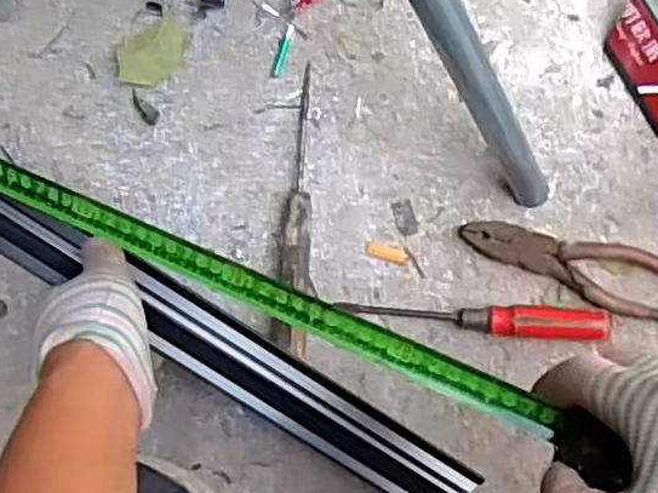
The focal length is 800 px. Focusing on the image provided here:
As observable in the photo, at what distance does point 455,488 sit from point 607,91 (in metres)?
0.319

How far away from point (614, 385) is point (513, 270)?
0.858ft

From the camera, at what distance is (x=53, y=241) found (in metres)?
0.526

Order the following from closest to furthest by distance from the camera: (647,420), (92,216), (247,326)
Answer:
(647,420) → (92,216) → (247,326)

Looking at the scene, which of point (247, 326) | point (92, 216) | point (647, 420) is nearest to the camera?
point (647, 420)

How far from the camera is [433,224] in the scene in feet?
2.012

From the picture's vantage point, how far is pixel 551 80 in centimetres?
59.6

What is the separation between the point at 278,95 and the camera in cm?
61.8

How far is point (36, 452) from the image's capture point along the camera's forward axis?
1.171 ft

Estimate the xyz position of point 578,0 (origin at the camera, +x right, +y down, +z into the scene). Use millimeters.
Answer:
(185, -183, 590)

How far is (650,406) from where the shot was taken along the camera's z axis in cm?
33.2

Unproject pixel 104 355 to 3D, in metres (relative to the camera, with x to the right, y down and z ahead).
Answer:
(-0.119, 0.058, 0.424)

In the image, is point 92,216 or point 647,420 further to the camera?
point 92,216

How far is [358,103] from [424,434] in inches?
10.28

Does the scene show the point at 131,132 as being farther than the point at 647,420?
Yes

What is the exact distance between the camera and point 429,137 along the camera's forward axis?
606 millimetres

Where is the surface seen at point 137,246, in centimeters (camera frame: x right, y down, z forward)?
(-10.9, 0.0, 45.3)

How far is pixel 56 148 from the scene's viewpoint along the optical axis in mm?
641

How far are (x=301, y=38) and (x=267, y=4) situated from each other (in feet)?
0.124

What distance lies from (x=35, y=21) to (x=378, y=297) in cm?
35.3

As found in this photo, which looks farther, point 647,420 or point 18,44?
point 18,44

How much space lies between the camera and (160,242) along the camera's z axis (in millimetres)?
448

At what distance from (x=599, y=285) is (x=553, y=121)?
127 millimetres
